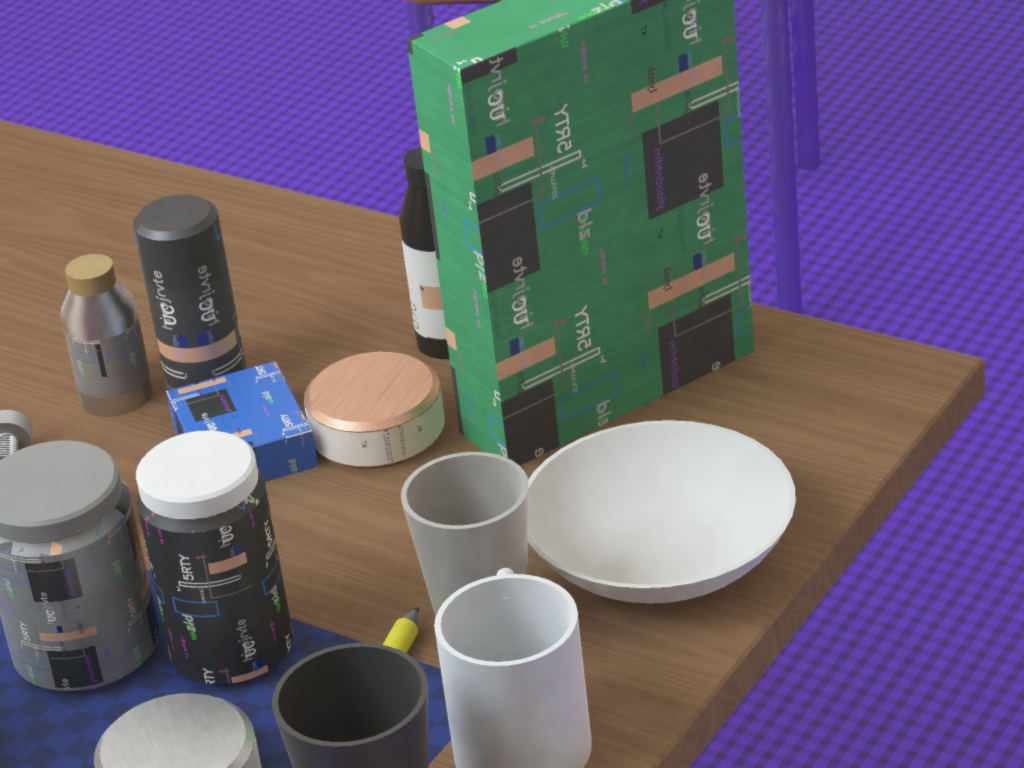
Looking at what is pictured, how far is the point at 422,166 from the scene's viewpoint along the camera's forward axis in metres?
1.706

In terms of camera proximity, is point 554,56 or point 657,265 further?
point 657,265

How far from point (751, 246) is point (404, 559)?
1.718 meters

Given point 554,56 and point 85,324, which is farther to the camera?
point 85,324

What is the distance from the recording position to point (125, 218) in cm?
196.8

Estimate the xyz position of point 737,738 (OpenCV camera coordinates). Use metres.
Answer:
(0.210, 0.330, 2.550)

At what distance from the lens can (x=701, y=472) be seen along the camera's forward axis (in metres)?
1.615

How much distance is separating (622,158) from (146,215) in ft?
1.005

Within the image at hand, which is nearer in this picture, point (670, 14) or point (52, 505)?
point (52, 505)

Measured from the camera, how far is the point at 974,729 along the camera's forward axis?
2.528 metres

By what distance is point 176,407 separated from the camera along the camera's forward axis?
1.708 metres

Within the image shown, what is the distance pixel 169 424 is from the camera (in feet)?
5.722

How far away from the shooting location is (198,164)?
140.40 inches

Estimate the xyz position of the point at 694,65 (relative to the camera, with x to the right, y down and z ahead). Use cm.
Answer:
(10.7, -18.8, 161.1)

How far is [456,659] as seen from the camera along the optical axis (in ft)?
4.551

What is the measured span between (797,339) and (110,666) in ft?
1.651

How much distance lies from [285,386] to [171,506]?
0.895 ft
